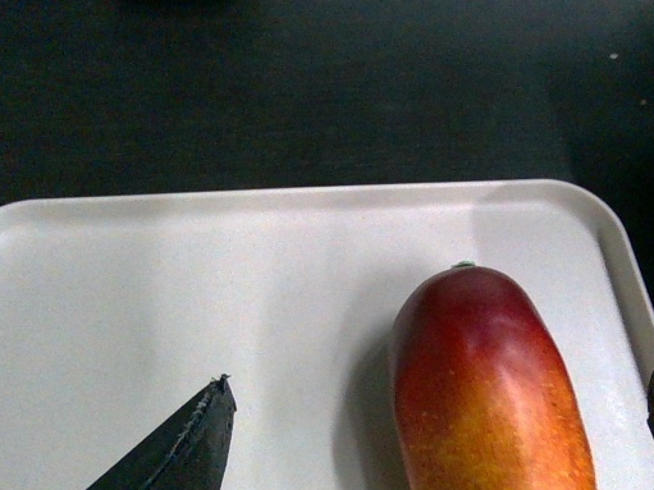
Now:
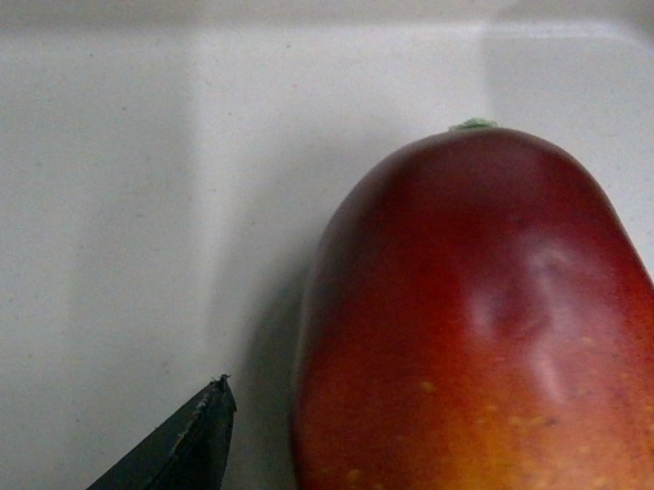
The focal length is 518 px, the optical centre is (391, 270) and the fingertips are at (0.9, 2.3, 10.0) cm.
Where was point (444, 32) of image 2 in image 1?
[449, 210]
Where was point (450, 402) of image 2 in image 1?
[461, 377]
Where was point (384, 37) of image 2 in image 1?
[416, 213]
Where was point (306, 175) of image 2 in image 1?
[375, 288]
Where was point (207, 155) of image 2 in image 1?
[322, 277]
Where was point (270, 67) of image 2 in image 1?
[354, 230]
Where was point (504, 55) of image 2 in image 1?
[484, 221]
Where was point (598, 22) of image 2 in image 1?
[537, 202]
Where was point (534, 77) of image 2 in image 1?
[501, 233]
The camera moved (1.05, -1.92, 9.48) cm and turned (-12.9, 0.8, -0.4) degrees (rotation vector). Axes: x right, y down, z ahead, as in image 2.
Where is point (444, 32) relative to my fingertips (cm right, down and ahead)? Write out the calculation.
In image 1: (449, 210)
Lens distortion: small
With the camera's turn undone = (449, 210) rotated by (12.9, -0.8, 0.4) degrees = (445, 87)
Disparity in y = 87 - 32 = 55 px
Pixels from centre = 87 - 270 = -183 px
Depth = (focal length * move down - pixels from centre * move ahead) / disparity = (518 * (-1.92) - (-183) * 9.48) / 55 = (-994.56 - (-1734.84)) / 55 = 740.28 / 55 = 13.5 cm
Right of the camera = (x - centre x) * depth / focal length = (444 - 391) * 13.5 / 518 = 1.4 cm
Down from the camera = (y - centre y) * depth / focal length = (32 - 270) * 13.5 / 518 = -6.2 cm
Offset = (right, down, depth) - fingertips = (1.4, -6.2, 13.5) - (0.9, 2.3, 10.0) = (0.5, -8.5, 3.5) cm
Between the fingers? no
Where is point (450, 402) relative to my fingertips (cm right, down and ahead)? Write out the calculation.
In image 1: (461, 377)
Lens distortion: small
With the camera's turn undone = (461, 377) rotated by (12.9, -0.8, 0.4) degrees = (452, 259)
Disparity in y = 259 - 402 = -143 px
Pixels from centre = 259 - 270 = -11 px
Depth = (focal length * move down - pixels from centre * move ahead) / disparity = (518 * (-1.92) - (-11) * 9.48) / (-143) = (-994.56 - (-104.28)) / (-143) = -890.28 / (-143) = 6.2 cm
Right of the camera = (x - centre x) * depth / focal length = (450 - 391) * 6.2 / 518 = 0.7 cm
Down from the camera = (y - centre y) * depth / focal length = (402 - 270) * 6.2 / 518 = 1.6 cm
Offset = (right, down, depth) - fingertips = (0.7, 1.6, 6.2) - (0.9, 2.3, 10.0) = (-0.2, -0.7, -3.8) cm
Between the fingers? no
